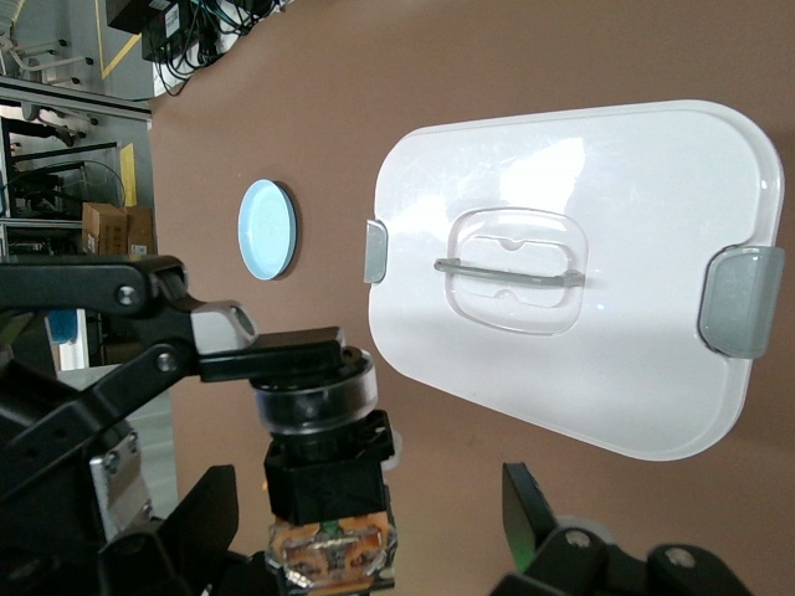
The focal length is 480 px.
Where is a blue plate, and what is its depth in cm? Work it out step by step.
Pixel: (266, 222)
Edge pixels: (267, 180), (267, 278)
Size in the image = 278 - 180 = 98 px
Actual size ~ 18.0 cm
Distance = focal length * actual size / size in the image = 480 * 18.0 / 98 = 88.2 cm
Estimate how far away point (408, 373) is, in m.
0.464
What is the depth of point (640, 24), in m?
0.442
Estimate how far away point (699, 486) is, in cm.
43.5
